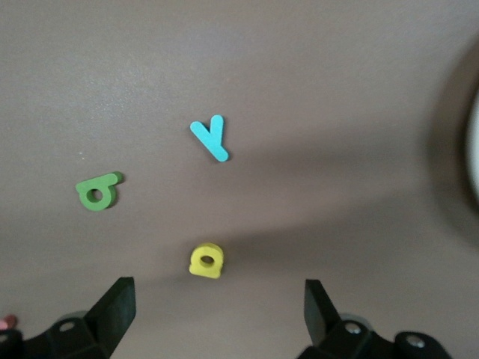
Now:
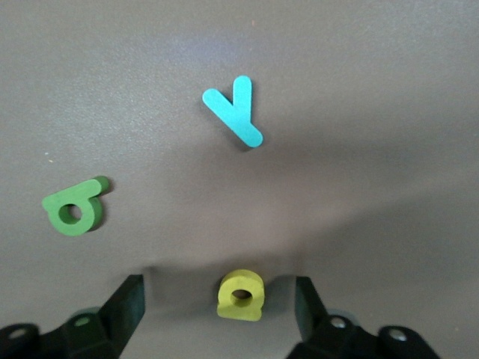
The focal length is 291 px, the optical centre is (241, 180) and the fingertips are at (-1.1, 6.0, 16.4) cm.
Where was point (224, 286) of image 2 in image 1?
[196, 252]
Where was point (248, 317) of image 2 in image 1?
[210, 275]
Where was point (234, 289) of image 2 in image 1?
[202, 255]
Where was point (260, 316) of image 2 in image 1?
[219, 275]
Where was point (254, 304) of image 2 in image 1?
[215, 266]
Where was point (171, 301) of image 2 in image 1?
[157, 261]
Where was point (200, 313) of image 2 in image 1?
[177, 270]
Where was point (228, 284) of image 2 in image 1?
[198, 251]
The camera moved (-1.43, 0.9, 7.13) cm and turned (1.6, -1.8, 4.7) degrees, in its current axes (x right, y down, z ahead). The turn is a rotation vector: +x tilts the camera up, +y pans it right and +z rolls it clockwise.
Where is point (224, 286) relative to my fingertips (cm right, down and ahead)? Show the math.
In image 1: (196, 252)
Lens distortion: small
Without the rotation = (196, 252) rotated by (-1.6, 1.8, -4.7) degrees = (211, 263)
Disparity in y = 263 - 286 = -23 px
Pixels from centre = 263 - 180 = 83 px
Depth = (focal length * move down - pixels from centre * move ahead) / disparity = (291 * 0.9 - 83 * 7.13) / (-23) = (261.9 - 591.79) / (-23) = -329.89 / (-23) = 14.3 cm
Right of the camera = (x - centre x) * depth / focal length = (224 - 241) * 14.3 / 291 = -0.8 cm
Down from the camera = (y - centre y) * depth / focal length = (286 - 180) * 14.3 / 291 = 5.2 cm
Offset = (right, down, depth) - fingertips = (-0.8, 5.2, 14.3) - (-1.1, 6.0, 16.4) = (0.3, -0.8, -2.1) cm
Is that point where the fingertips would close? yes
